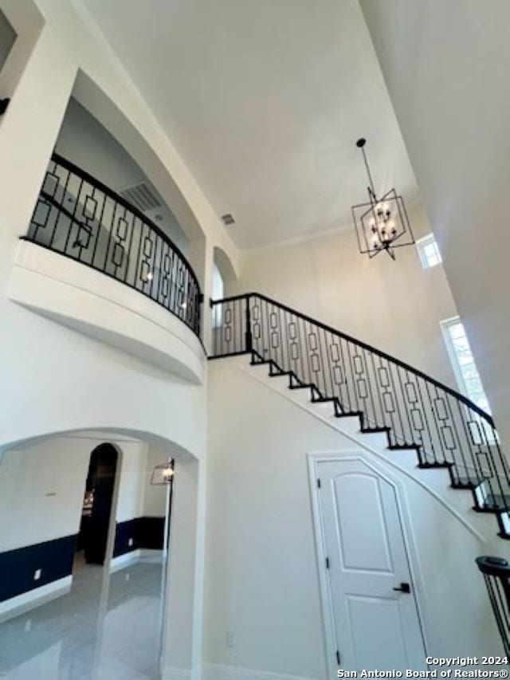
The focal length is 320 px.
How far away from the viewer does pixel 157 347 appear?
3.37 meters

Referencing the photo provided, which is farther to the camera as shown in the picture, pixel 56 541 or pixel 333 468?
pixel 56 541

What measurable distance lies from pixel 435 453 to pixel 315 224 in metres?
4.87

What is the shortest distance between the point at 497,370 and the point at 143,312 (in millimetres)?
2893

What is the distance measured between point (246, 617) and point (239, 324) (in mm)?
4724

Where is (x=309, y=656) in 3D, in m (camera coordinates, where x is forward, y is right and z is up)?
(3.48, 0.58, -3.39)

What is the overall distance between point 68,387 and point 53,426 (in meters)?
0.31

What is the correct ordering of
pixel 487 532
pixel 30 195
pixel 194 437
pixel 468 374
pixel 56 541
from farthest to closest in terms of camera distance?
pixel 56 541 > pixel 468 374 > pixel 194 437 > pixel 487 532 > pixel 30 195

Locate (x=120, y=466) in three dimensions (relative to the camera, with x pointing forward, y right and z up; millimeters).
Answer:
(8422, -3481, -3285)

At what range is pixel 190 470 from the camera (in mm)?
4383

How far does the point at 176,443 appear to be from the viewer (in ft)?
12.9

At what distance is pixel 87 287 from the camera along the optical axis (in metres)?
2.75

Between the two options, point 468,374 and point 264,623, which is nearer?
point 264,623

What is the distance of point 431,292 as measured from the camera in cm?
569

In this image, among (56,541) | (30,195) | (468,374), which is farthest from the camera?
(56,541)

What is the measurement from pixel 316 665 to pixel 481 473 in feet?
9.52

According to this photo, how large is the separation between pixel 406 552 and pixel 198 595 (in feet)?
8.08

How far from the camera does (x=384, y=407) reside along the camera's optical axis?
5426mm

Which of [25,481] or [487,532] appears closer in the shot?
[487,532]

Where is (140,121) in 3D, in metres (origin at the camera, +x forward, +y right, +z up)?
(4.47, -1.57, 3.01)

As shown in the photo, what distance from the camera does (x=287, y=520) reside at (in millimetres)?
3961

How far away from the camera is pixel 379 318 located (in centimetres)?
611

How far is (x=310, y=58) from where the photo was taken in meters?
4.10
